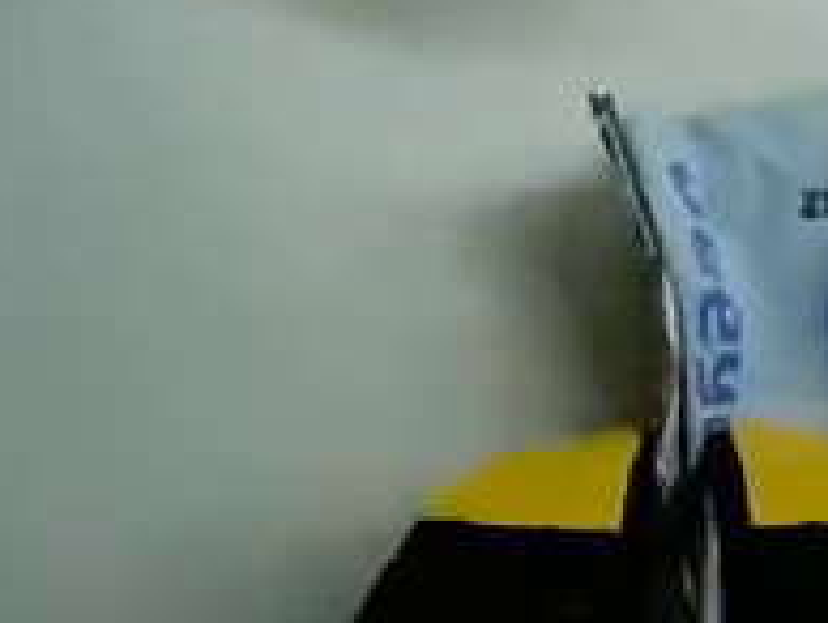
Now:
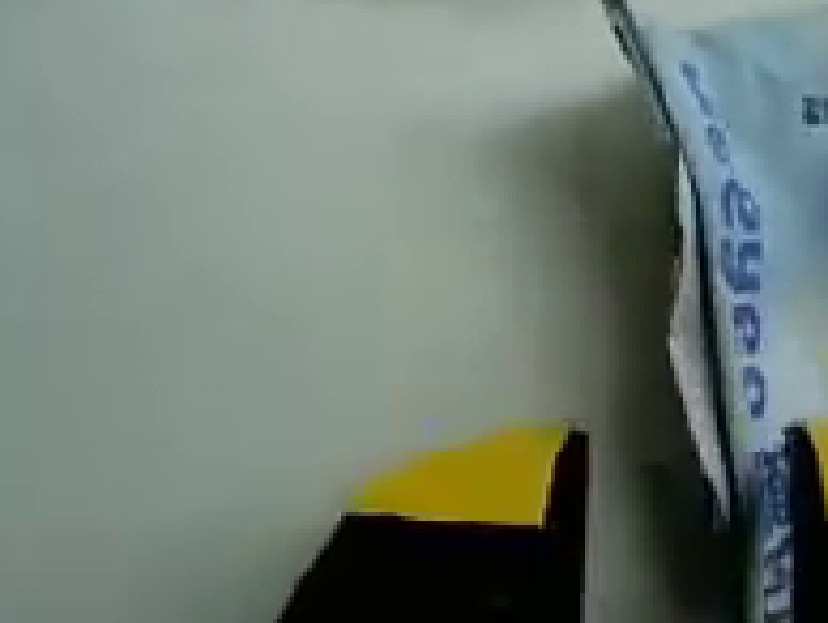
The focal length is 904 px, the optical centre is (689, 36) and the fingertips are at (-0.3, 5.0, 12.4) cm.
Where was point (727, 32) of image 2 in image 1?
[726, 119]
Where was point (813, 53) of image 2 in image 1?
[816, 142]
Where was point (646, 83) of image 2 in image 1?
[630, 188]
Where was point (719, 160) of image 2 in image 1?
[703, 267]
